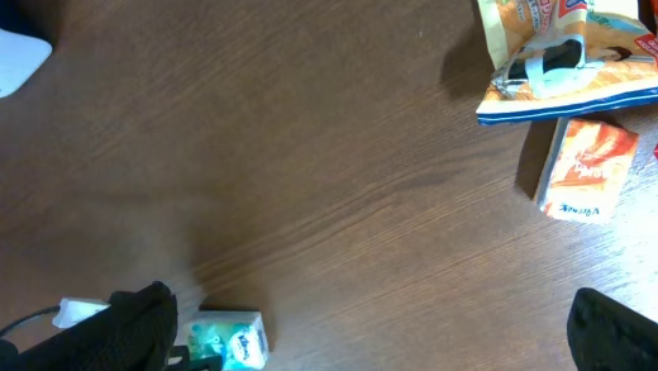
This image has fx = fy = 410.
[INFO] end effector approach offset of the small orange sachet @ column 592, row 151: 20.5 centimetres
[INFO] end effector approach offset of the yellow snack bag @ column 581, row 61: 18.3 centimetres
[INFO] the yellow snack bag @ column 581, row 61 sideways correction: right: 12.8 centimetres
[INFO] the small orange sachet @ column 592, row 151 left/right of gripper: right
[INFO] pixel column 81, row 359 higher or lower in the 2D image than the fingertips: lower
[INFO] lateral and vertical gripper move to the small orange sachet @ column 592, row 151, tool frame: right: 16.2 centimetres and down: 5.0 centimetres
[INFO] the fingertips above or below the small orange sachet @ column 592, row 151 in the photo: below
